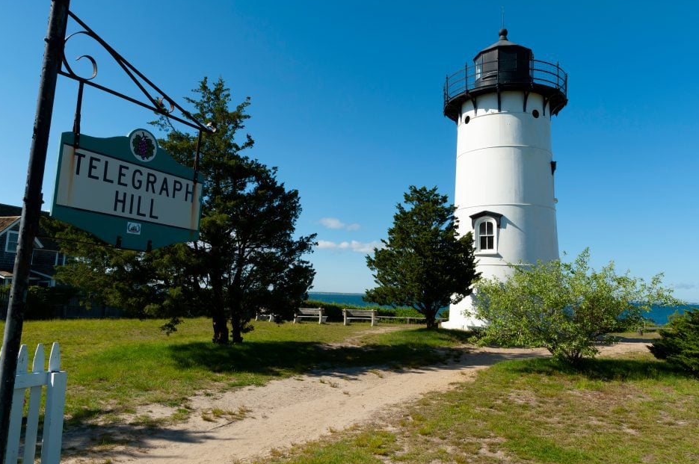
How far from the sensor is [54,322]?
23.1 metres

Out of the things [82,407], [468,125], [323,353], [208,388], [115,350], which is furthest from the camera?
[468,125]

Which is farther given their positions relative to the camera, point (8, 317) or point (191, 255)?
point (191, 255)

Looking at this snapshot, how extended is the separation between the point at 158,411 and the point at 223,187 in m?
7.95

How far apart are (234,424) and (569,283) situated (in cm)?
1008

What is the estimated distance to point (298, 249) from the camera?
1649 cm

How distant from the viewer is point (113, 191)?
3626mm

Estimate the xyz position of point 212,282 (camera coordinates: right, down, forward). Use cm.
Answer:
(-455, 166, 1506)

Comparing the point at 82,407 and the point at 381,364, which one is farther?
the point at 381,364

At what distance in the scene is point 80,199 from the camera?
11.2 ft

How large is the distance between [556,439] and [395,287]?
1426 centimetres

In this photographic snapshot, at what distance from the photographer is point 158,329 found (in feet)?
71.4

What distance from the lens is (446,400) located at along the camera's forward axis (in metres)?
10.2

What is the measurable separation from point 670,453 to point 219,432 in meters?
7.26

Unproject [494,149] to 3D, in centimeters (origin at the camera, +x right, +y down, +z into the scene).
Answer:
(753, -431, 2316)

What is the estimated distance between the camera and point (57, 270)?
14.7 m

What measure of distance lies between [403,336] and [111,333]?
12.9m

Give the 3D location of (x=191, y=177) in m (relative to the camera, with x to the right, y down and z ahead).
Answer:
(-1.50, -0.52, 4.28)

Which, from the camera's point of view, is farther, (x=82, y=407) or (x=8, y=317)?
(x=82, y=407)

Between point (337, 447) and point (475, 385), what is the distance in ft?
19.2

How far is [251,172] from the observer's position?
50.5 ft

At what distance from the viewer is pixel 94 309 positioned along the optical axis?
2824 cm

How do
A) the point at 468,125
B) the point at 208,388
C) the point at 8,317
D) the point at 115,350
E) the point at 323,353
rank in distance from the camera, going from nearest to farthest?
the point at 8,317
the point at 208,388
the point at 115,350
the point at 323,353
the point at 468,125
